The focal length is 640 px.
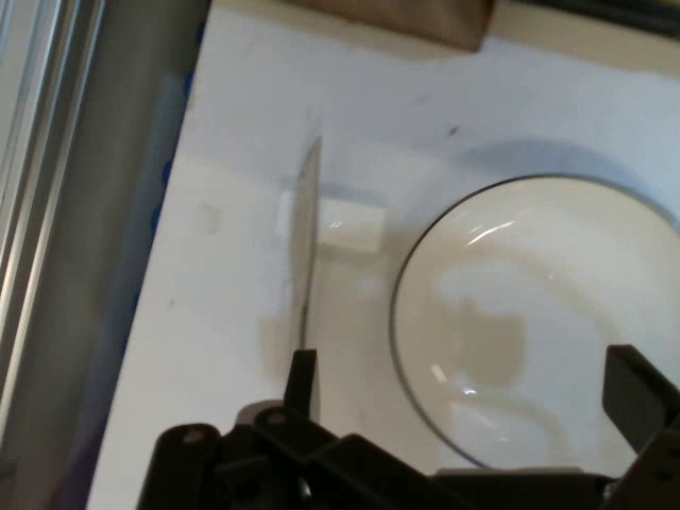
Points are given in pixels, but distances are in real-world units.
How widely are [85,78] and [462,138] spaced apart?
0.319m

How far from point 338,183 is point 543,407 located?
0.195 m

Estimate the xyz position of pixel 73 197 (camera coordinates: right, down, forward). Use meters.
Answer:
(-0.237, -0.051, 0.576)

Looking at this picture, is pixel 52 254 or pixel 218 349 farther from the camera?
pixel 52 254

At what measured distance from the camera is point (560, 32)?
15.62 inches

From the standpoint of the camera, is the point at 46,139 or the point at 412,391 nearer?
the point at 412,391

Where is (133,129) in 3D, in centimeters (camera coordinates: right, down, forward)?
(-20.6, -12.5, 64.3)

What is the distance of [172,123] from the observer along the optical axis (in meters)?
0.719

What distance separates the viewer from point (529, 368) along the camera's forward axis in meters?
0.405

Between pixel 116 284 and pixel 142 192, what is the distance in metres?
0.108

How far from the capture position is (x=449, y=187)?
0.417 m

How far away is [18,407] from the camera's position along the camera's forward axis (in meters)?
0.596

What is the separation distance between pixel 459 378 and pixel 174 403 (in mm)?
209

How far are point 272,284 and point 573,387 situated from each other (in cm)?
20.7

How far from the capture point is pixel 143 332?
479 millimetres

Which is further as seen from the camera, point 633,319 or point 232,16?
point 232,16

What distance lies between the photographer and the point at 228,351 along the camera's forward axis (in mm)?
461

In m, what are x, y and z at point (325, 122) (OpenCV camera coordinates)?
(-0.010, -0.090, 0.438)

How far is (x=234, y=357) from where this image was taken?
461 mm

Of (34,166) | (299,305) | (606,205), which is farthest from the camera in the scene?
(34,166)

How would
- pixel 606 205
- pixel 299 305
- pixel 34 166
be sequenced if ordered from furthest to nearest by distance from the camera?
pixel 34 166
pixel 299 305
pixel 606 205

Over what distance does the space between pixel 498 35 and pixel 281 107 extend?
0.494ft

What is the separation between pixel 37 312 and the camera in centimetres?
57.6
